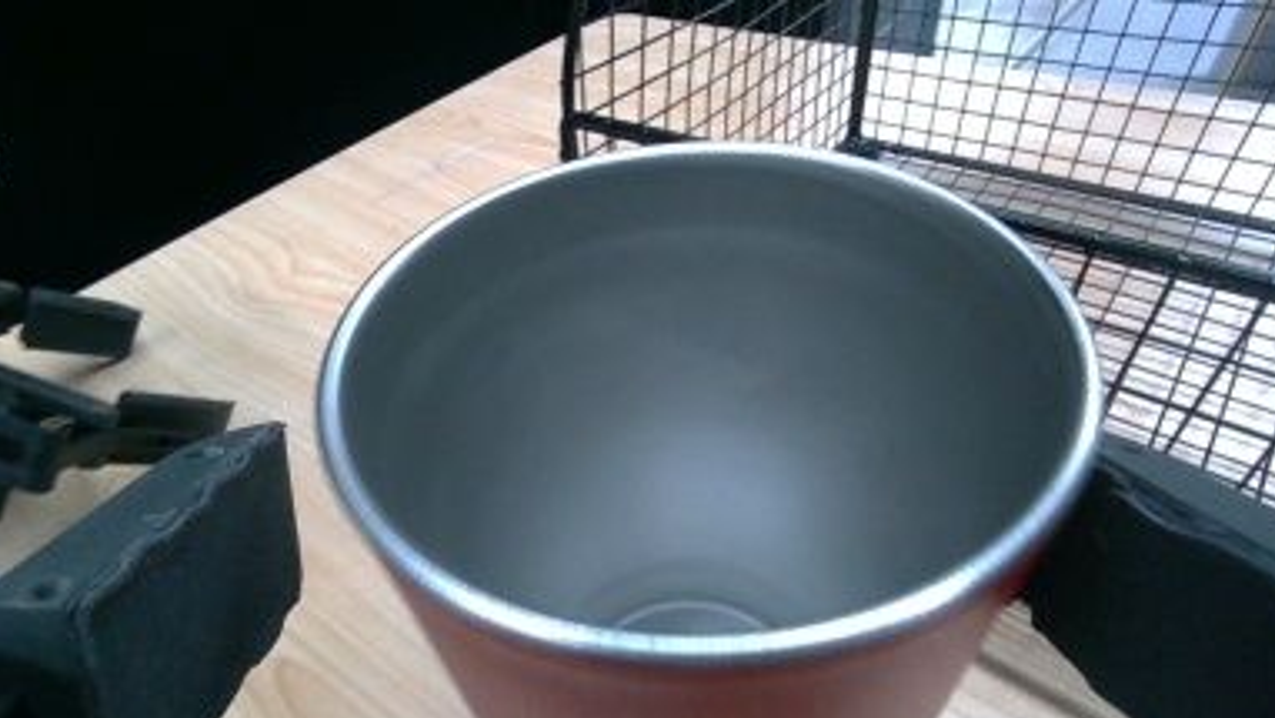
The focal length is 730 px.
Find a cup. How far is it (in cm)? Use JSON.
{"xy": [705, 415], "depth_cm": 13.4}
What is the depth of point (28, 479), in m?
0.201
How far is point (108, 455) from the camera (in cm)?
22.6
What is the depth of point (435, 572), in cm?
6.3
